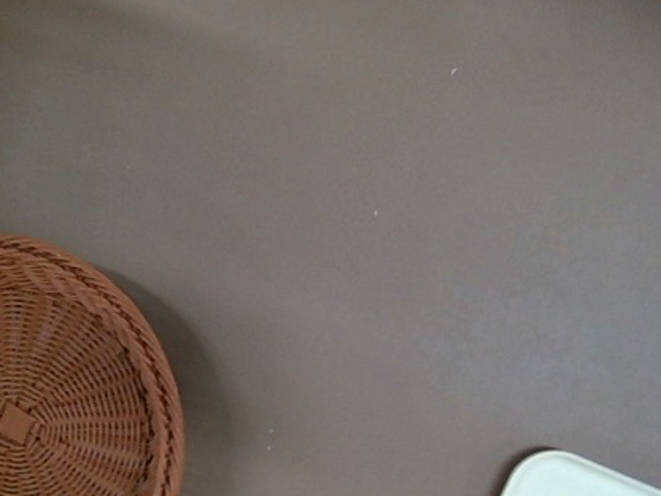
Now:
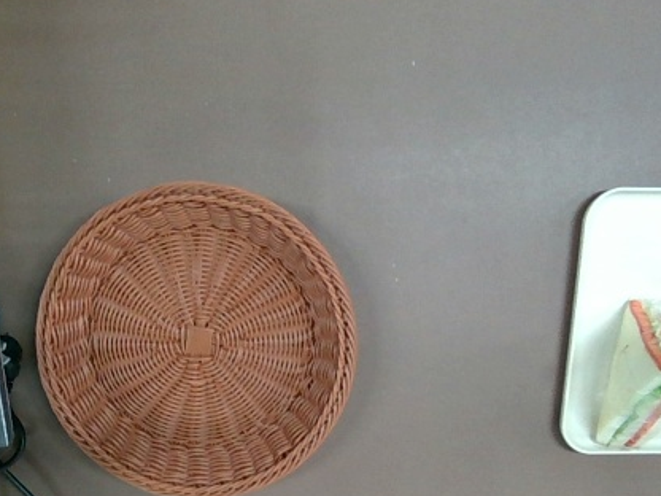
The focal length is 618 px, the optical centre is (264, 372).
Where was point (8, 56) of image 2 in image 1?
out of view
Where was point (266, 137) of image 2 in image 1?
[179, 229]
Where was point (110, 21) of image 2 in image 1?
[60, 40]
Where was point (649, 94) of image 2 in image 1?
[643, 358]
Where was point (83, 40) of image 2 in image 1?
[24, 50]
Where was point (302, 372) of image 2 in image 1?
out of view
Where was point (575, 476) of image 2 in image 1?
out of view
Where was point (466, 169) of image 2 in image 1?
[394, 355]
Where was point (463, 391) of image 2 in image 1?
out of view
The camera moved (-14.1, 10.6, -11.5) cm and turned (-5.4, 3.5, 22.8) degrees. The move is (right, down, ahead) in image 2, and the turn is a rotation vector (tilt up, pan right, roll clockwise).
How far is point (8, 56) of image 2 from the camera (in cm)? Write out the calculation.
Same point in image 1: out of view, so can't triangulate
Depth by eye ≈ 55.7 cm
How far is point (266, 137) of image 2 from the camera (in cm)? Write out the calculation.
Same point in image 1: (179, 229)
Lens distortion: small
Without the rotation = (179, 229) rotated by (5.4, -3.5, -22.8) degrees = (76, 219)
Parallax in x = 76 − 266 = -190 px
Pixels from centre = 76 − 264 = -188 px
Depth = (focal length × move right − pixels from centre × move ahead) / parallax = (618 × (-14.1) − (-188) × (-11.5)) / (-190) = (-8713.8 − 2162) / (-190) = -10875.8 / (-190) = 57.2 cm
